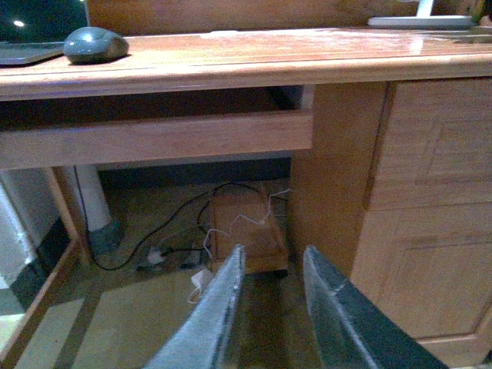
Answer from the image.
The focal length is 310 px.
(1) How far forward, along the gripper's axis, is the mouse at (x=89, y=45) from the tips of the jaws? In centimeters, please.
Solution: 32.9
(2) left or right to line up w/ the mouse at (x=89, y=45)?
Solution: left
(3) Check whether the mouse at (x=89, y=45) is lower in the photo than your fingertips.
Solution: no
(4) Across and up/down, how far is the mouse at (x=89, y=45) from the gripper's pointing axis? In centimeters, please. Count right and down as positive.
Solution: -20.0, -3.5
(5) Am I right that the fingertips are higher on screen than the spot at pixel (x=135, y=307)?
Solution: yes
